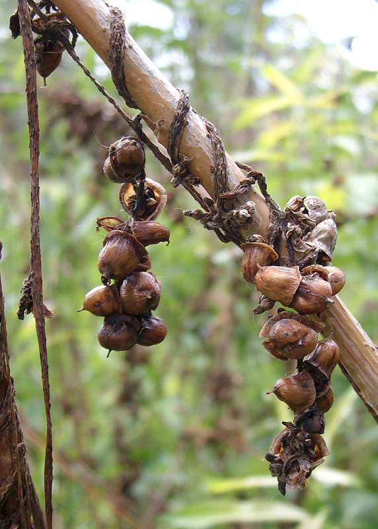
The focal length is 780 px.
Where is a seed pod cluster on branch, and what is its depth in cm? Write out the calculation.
Location: (299, 331)
Edges: (297, 196), (299, 487)
Size in the image = √((299 − 297)² + (487 − 196)²) = 291 px
Real size ≈ 3.8 cm
Distance from the camera = focal length × real size / size in the image = 780 × 3.8 / 291 = 10.2 cm
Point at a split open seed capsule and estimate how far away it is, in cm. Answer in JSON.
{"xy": [125, 159], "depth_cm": 10.5}
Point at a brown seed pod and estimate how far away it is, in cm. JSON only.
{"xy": [290, 337], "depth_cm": 9.9}
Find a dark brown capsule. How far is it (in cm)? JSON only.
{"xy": [119, 256], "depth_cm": 10.6}
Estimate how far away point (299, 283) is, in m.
0.100
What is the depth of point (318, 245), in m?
0.105
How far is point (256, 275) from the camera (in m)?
0.102
